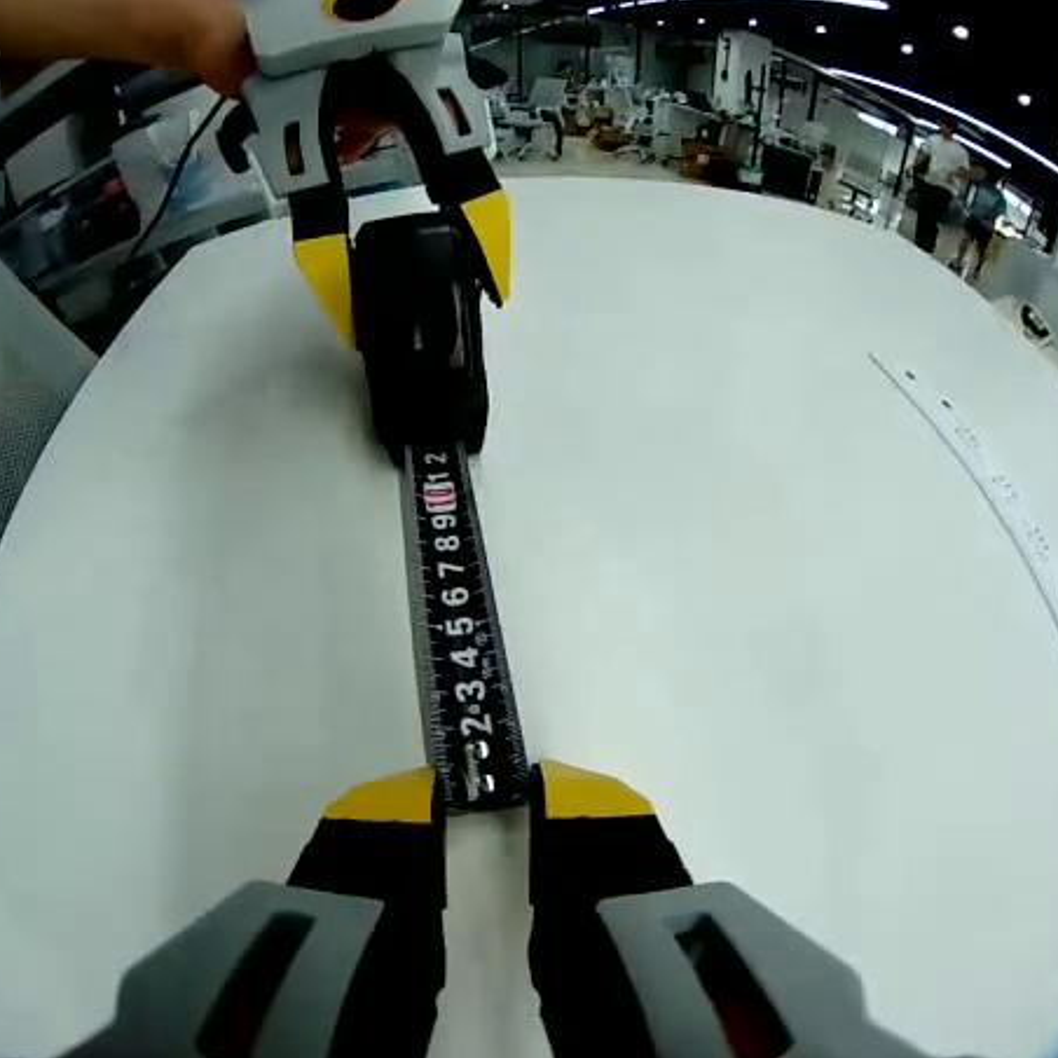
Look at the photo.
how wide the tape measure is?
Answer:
approximately 24 mm
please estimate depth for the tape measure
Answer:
approximately 119 mm
